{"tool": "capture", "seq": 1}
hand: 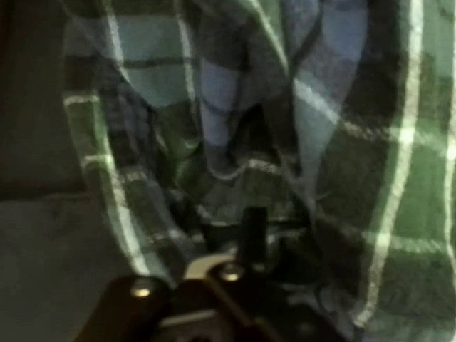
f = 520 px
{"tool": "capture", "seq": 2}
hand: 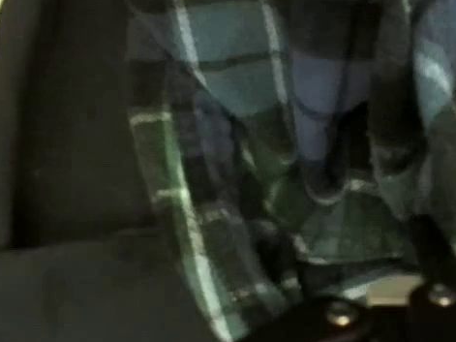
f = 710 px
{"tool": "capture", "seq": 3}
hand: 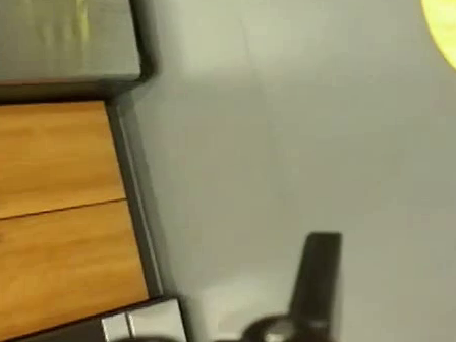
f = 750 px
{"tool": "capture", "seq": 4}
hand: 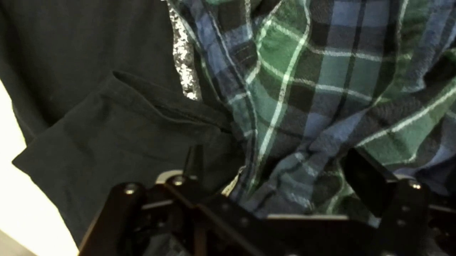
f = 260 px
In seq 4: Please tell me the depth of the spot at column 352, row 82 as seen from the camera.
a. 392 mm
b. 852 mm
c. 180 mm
c
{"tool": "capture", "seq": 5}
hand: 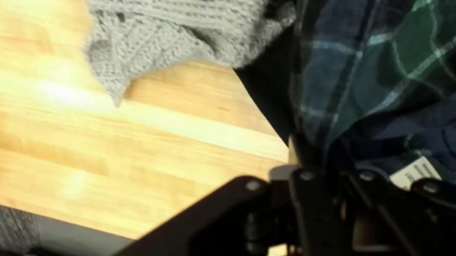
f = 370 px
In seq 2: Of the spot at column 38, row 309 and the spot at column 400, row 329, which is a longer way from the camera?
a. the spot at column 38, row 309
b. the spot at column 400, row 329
a
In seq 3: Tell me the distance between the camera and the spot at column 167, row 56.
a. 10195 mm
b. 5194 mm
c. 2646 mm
c
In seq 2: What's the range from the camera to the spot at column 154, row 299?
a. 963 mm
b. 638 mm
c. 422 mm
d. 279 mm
d
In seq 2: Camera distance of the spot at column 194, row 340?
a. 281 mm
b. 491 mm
a
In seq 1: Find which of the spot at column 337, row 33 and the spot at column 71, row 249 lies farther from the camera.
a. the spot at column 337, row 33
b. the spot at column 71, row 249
b
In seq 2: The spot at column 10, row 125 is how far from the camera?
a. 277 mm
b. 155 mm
a
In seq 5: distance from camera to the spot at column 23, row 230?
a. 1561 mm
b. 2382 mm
b
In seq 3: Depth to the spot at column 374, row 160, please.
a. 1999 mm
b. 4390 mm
a
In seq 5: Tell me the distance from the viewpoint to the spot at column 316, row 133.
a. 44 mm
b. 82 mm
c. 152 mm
c
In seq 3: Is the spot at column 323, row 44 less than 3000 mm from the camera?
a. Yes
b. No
a
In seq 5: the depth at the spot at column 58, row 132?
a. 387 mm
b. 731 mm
a
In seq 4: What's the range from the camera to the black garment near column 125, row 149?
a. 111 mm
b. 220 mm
b
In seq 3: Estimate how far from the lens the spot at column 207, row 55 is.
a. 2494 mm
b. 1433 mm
a
